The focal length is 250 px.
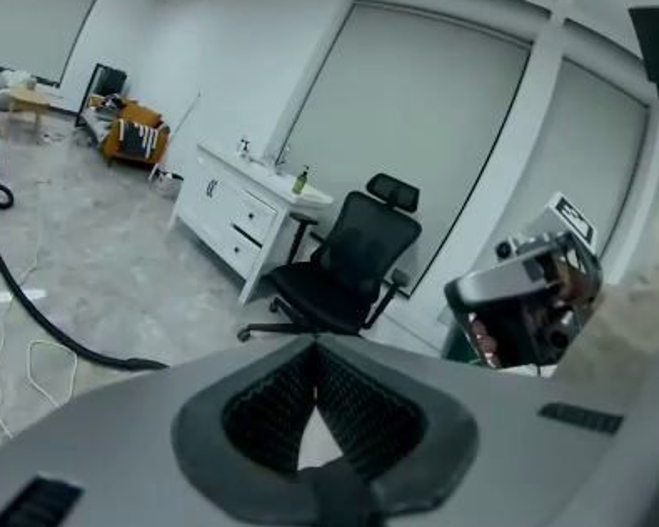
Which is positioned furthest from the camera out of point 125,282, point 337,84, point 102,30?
point 102,30

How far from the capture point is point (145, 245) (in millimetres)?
1470

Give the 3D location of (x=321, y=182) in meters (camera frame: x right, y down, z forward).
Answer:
(-0.061, -0.635, 1.913)

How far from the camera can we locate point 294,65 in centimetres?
168.8

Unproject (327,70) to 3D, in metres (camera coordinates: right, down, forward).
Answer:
(0.011, -1.607, 1.736)

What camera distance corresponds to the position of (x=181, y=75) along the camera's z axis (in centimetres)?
224.8

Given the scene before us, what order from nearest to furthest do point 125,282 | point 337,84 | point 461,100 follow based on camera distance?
point 125,282, point 461,100, point 337,84

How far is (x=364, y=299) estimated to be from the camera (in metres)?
1.474

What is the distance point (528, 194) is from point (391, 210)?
2.936 ft

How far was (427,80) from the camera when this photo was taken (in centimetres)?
146.9

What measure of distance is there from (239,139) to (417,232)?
1.711m

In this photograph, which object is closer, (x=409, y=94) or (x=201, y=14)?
(x=409, y=94)

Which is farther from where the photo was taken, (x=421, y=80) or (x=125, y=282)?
(x=421, y=80)

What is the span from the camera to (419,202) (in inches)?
65.52

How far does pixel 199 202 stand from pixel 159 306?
0.805 metres

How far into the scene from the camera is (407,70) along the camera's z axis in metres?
1.504

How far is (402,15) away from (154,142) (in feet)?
9.509

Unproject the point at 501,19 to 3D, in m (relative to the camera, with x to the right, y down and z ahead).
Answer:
(1.257, -1.603, 1.063)

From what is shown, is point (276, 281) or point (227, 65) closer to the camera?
point (276, 281)

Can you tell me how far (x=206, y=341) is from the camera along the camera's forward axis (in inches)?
45.87

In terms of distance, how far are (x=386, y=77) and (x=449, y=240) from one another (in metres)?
1.298

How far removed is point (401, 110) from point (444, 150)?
1.425 feet

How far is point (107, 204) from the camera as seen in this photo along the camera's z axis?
5.161 feet
